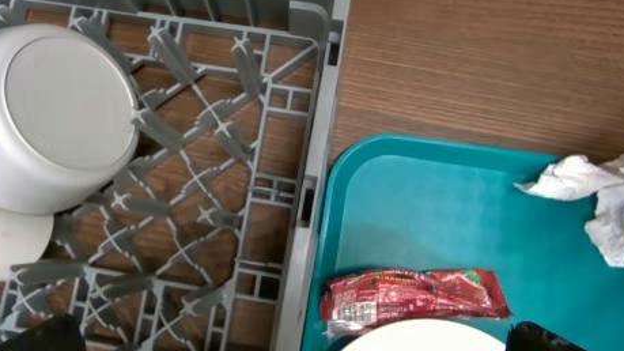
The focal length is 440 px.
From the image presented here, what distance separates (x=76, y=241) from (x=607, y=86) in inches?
17.36

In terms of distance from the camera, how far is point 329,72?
0.848ft

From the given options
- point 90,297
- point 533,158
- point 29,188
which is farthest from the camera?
point 533,158

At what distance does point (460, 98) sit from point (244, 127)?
0.18 metres

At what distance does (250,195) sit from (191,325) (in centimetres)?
10.5

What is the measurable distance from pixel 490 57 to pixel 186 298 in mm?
308

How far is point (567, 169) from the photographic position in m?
0.33

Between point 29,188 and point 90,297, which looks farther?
point 90,297

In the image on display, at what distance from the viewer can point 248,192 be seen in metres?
0.33

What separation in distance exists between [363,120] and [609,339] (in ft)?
0.81

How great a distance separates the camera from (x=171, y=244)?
33.4cm

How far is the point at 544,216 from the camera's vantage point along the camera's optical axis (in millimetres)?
347

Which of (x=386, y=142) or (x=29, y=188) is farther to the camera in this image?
(x=386, y=142)

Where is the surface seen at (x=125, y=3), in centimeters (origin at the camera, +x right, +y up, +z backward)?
(-14.5, 13.4, -34.0)

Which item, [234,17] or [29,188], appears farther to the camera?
[234,17]

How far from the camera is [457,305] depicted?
0.32m

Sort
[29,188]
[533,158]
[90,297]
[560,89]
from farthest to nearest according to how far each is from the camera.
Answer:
[560,89] > [533,158] > [90,297] > [29,188]

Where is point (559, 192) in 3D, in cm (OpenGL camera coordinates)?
(18.5, -1.3, -33.6)

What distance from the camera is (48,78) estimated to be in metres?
0.24

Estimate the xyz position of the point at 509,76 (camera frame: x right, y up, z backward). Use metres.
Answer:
(0.162, 0.081, -0.369)

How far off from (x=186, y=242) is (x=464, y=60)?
26.7 cm

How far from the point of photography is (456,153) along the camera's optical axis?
1.134ft

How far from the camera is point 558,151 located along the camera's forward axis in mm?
358
